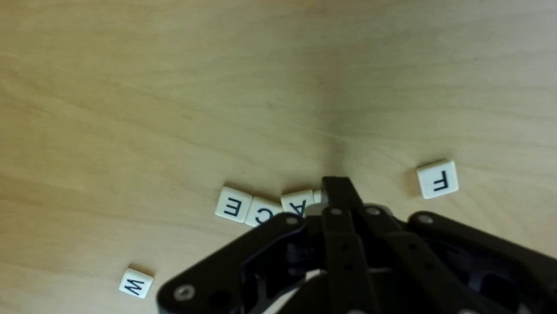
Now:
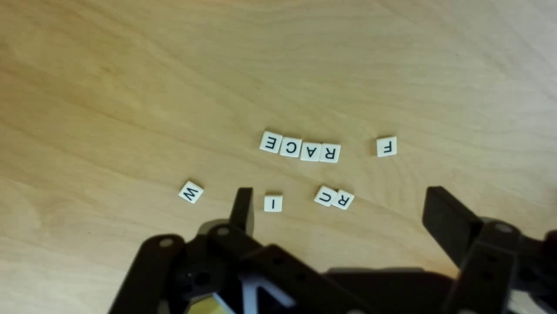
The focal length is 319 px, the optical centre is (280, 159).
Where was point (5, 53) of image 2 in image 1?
out of view
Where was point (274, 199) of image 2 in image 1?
hidden
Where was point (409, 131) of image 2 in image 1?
[476, 148]
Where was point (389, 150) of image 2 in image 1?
[443, 185]
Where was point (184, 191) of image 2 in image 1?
[125, 283]
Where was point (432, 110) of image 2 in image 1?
[521, 102]
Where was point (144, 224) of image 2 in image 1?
out of view
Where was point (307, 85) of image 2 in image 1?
[271, 98]
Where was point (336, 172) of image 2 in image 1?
hidden
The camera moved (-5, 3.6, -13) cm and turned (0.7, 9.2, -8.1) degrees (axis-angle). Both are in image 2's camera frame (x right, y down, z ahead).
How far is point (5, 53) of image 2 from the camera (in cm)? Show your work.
Match in image 1: out of view, so can't triangulate
Depth by eye ≈ 26.9 cm
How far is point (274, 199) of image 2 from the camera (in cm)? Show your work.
Match in image 1: hidden, so can't triangulate
Depth by eye ≈ 32.9 cm
